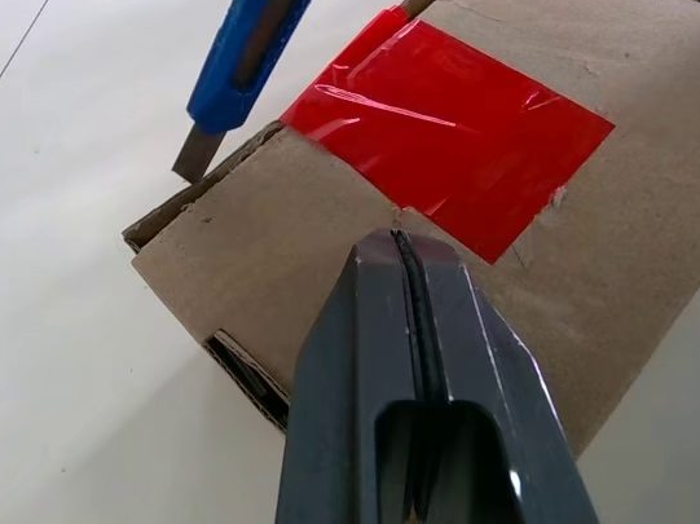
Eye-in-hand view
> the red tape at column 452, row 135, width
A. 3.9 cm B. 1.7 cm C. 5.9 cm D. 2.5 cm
C
